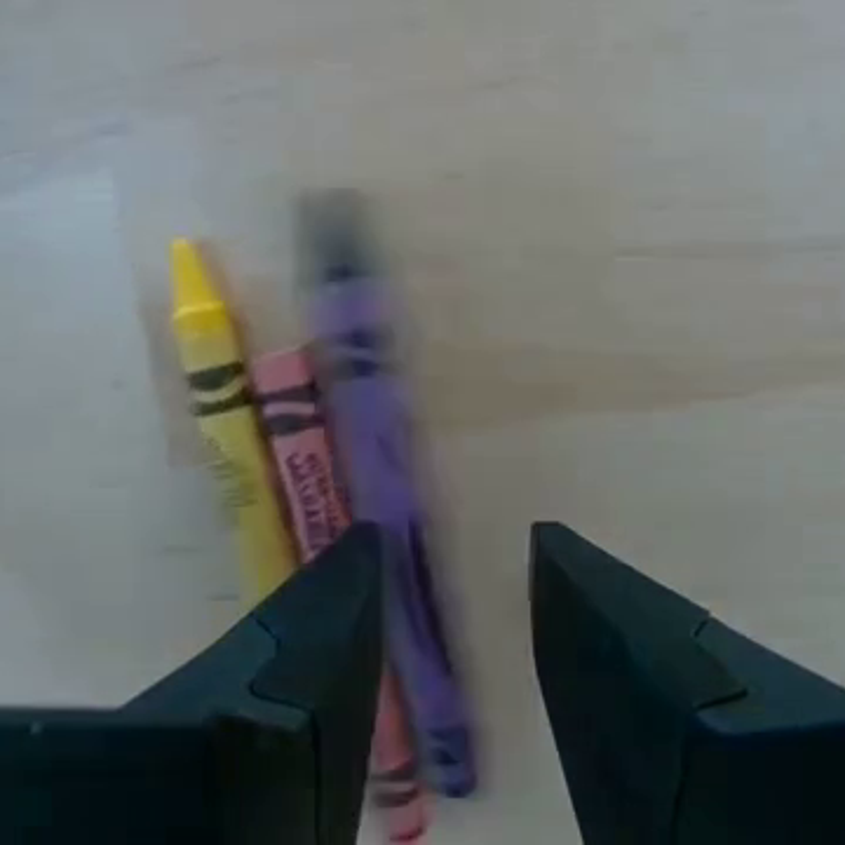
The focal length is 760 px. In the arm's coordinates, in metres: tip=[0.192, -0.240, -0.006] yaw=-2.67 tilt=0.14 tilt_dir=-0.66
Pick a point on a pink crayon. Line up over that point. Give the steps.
Pink crayon: pixel (282, 367)
Going straight down, the gripper lands at: (463, 539)
Error right in the picture ~ -0.027 m
Error up in the picture ~ 0.027 m
Picture right, in the arm's axes = (cos(yaw), sin(yaw)) = (cos(-2.67), sin(-2.67)) = (-0.891, -0.454)
Picture up, in the arm's axes = (-sin(yaw), cos(yaw)) = (0.454, -0.891)
Move = error right * picture right + error up * picture up = -0.027 * (-0.891, -0.454) + 0.027 * (0.454, -0.891) = (0.036, -0.012) m
Target = tip + move = (0.192, -0.240) + (0.036, -0.012) = (0.228, -0.252) m
Distance to move = sqrt(0.036**2 + (-0.012)**2) = 0.038 m
Already lined up (within 0.02 m)? 0.038 >= 0.02, so no
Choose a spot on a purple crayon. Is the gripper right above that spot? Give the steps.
Purple crayon: pixel (360, 388)
Going straight down, the gripper lands at: (463, 539)
Error right in the picture ~ -0.016 m
Error up in the picture ~ 0.024 m
Picture right, in the arm's axes = (cos(yaw), sin(yaw)) = (cos(-2.67), sin(-2.67)) = (-0.891, -0.454)
Picture up, in the arm's axes = (-sin(yaw), cos(yaw)) = (0.454, -0.891)
Move = error right * picture right + error up * picture up = -0.016 * (-0.891, -0.454) + 0.024 * (0.454, -0.891) = (0.025, -0.014) m
Target = tip + move = (0.192, -0.240) + (0.025, -0.014) = (0.217, -0.254) m
Distance to move = sqrt(0.025**2 + (-0.014)**2) = 0.029 m
Lined up (within 0.02 m)? 0.029 >= 0.02, so no
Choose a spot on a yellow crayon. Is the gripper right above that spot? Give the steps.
Yellow crayon: pixel (198, 320)
Going straight down, the gripper lands at: (463, 539)
Error right in the picture ~ -0.039 m
Error up in the picture ~ 0.033 m
Picture right, in the arm's axes = (cos(yaw), sin(yaw)) = (cos(-2.67), sin(-2.67)) = (-0.891, -0.454)
Picture up, in the arm's axes = (-sin(yaw), cos(yaw)) = (0.454, -0.891)
Move = error right * picture right + error up * picture up = -0.039 * (-0.891, -0.454) + 0.033 * (0.454, -0.891) = (0.050, -0.012) m
Target = tip + move = (0.192, -0.240) + (0.050, -0.012) = (0.242, -0.252) m
Distance to move = sqrt(0.050**2 + (-0.012)**2) = 0.051 m
Lined up (within 0.02 m)? 0.051 >= 0.02, so no
